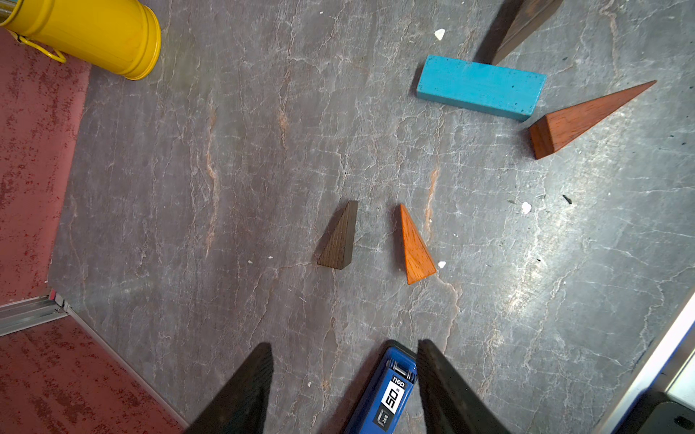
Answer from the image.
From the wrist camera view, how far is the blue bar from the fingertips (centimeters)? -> 20.6 centimetres.
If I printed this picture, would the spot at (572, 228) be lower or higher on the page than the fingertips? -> Higher.
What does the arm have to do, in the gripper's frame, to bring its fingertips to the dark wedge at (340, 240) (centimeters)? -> Left by 0.4 centimetres, then down by 3.1 centimetres, then forward by 12.5 centimetres.
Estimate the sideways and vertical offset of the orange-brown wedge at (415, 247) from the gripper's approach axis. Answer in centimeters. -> Right by 5.8 centimetres, then down by 2.4 centimetres.
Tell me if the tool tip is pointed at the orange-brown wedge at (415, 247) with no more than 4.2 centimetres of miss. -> No.
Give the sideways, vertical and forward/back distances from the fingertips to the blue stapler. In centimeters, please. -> Right by 3.8 centimetres, then down by 12.5 centimetres, then forward by 5.7 centimetres.
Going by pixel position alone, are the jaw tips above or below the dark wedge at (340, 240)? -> Below.
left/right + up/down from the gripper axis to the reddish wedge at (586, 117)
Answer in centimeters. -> Right by 16.1 centimetres, then up by 6.9 centimetres.
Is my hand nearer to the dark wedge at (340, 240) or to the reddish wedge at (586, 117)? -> The dark wedge.
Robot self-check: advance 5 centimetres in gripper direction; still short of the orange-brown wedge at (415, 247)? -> Yes.
